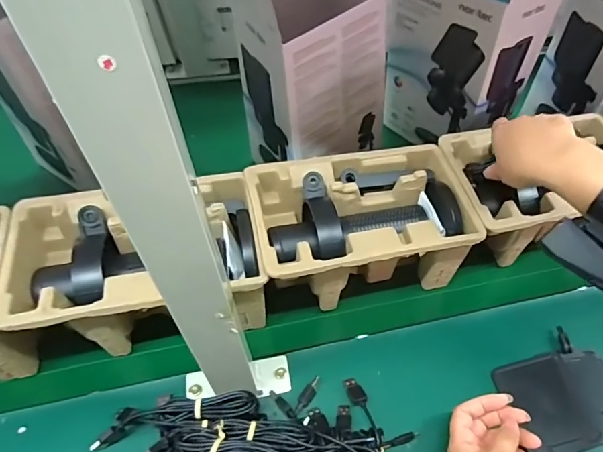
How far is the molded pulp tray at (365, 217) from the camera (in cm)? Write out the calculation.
Opposite edges: (256, 244), (474, 207)
Physical size ≈ 24.7 cm
Size in the image = √((474 - 256)² + (244 - 207)²) = 221 px
Focal length ≈ 460 px
Depth = focal length · physical size / size in the image = 460 · 24.7 / 221 = 51.4 cm
